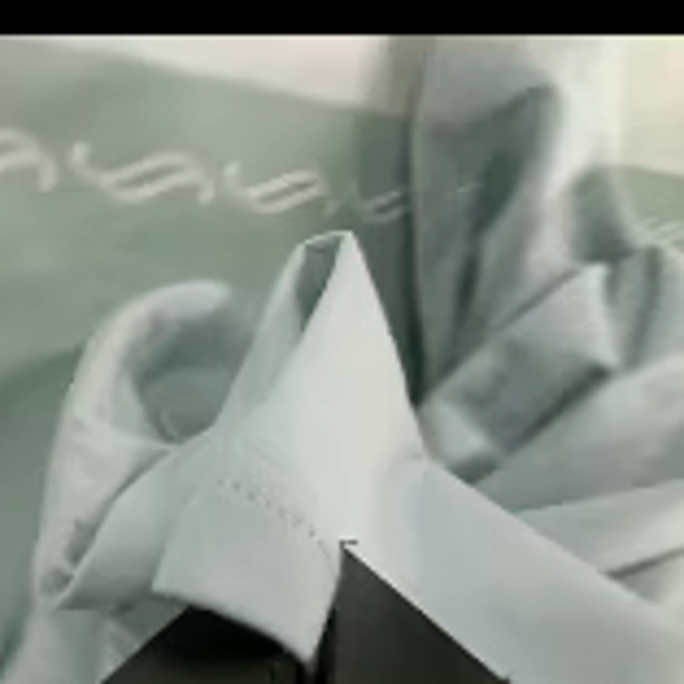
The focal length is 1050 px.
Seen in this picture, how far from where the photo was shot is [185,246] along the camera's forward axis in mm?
210

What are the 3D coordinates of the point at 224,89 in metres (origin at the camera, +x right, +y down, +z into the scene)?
(-0.023, -0.049, 0.207)

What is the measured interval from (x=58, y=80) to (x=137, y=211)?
1.13 inches

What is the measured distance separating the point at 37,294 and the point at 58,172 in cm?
2.2

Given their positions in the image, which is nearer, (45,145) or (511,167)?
(45,145)

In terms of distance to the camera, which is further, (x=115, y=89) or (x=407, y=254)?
(x=407, y=254)

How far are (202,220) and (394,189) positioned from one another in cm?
5.8

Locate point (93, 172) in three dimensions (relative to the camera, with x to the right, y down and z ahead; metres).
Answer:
(-0.045, -0.031, 0.190)

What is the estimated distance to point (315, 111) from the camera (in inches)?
8.89

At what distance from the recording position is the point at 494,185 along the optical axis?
26.3 centimetres

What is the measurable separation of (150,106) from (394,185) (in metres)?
0.073

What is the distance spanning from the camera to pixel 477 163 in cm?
26.2

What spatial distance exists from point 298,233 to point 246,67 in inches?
1.51

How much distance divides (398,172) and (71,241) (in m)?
0.089

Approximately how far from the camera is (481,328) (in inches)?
10.43

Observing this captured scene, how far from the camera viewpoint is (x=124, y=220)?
0.198m

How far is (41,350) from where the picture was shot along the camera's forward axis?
0.627 feet

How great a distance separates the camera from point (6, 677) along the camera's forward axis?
0.653ft

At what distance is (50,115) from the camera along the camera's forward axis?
181 millimetres

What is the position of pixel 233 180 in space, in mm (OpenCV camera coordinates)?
(-22, -33, 214)
